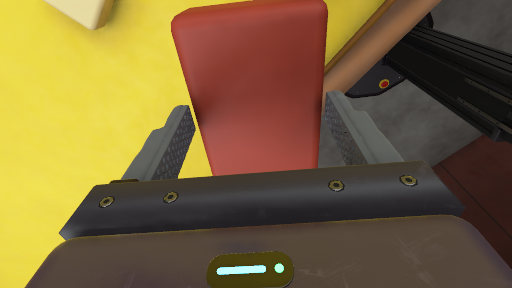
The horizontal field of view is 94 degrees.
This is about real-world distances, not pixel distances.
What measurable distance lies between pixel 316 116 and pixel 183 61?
0.093 m

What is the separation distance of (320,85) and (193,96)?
0.082 m

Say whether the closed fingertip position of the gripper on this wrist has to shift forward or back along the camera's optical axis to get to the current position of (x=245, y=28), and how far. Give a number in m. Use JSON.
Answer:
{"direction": "back", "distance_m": 0.032}

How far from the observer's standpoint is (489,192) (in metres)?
1.506

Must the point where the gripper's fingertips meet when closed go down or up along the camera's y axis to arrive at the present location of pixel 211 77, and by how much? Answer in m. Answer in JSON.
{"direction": "up", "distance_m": 0.019}

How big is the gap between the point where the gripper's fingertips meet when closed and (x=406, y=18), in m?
0.329

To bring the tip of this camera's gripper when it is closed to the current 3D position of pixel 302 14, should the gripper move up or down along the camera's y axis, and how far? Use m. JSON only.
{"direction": "up", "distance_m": 0.047}

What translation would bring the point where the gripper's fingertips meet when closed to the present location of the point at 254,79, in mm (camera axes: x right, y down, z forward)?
(-2, -18, -15)

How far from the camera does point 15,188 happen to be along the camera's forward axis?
0.596 metres

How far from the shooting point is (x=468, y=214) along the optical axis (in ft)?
5.046

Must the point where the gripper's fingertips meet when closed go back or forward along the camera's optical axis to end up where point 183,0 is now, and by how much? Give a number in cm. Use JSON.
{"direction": "forward", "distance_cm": 19.8}

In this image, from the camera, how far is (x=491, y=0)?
1.220m

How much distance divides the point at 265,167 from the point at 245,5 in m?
0.113

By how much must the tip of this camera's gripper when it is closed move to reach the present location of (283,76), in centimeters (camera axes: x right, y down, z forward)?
(1.6, -1.9, -1.6)

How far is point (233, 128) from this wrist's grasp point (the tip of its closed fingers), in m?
0.021

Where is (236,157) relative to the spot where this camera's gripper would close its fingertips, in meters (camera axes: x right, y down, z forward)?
(-0.016, 0.033, 0.022)

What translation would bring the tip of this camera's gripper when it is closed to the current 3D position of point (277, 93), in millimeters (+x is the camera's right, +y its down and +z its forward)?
(13, -10, -9)

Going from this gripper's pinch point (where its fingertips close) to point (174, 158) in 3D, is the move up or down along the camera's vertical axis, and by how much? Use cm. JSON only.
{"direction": "down", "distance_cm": 3.0}

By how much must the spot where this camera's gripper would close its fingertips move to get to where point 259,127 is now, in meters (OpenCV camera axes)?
(0.001, 0.011, 0.006)

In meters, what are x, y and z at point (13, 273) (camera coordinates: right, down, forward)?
(-0.861, 0.460, 0.847)
